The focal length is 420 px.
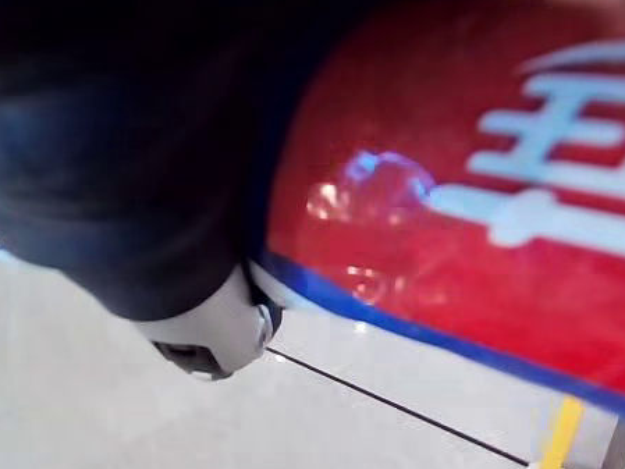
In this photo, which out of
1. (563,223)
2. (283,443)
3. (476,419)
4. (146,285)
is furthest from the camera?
(283,443)

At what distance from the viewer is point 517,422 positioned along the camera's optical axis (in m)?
0.429

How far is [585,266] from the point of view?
55 mm

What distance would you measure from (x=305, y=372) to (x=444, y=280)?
1.703ft

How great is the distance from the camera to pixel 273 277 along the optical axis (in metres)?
0.082

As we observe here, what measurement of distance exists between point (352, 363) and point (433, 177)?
1.609 ft

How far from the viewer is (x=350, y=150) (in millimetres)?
72

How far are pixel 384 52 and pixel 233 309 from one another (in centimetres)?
5.8

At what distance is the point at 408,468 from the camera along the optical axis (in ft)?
1.601

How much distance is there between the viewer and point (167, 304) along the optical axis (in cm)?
8.2

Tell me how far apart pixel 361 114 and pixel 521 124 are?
23mm

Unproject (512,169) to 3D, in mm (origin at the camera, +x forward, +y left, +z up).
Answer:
(60, -27, 9)

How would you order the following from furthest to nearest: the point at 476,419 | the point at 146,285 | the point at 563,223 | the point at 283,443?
1. the point at 283,443
2. the point at 476,419
3. the point at 146,285
4. the point at 563,223

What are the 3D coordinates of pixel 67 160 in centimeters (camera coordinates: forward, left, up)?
(5.8, 3.5, 1.1)

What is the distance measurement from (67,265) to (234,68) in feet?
0.150

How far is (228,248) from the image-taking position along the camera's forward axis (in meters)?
0.083

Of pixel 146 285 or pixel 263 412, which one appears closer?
pixel 146 285

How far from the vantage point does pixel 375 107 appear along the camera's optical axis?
0.231 ft

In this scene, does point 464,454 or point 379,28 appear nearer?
point 379,28

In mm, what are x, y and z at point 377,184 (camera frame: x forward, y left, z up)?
(70, -10, 8)

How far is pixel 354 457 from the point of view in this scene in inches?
20.33

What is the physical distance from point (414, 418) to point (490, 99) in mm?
491

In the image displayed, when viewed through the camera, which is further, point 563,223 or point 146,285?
point 146,285
